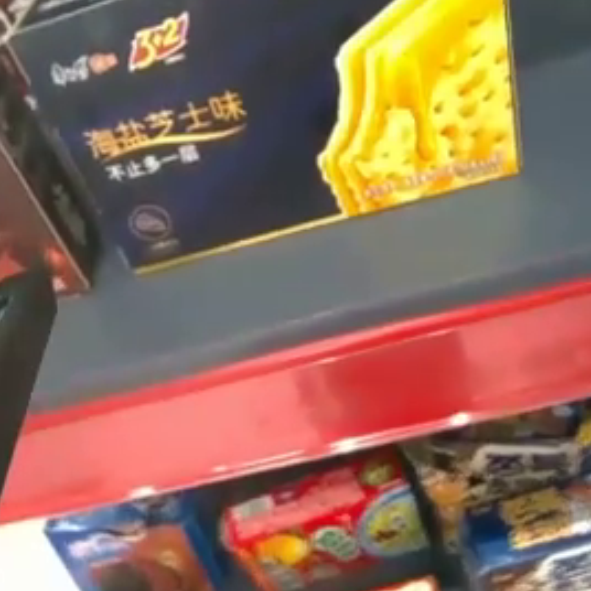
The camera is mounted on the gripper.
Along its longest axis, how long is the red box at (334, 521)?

6.3 inches

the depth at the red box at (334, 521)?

23.9 inches

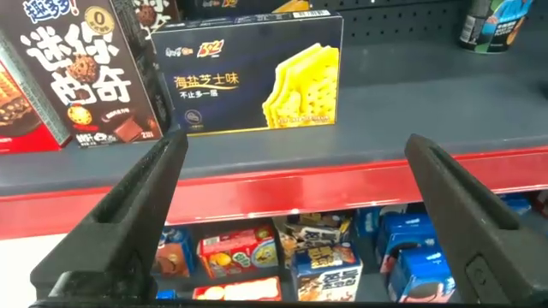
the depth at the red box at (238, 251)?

23.2 inches

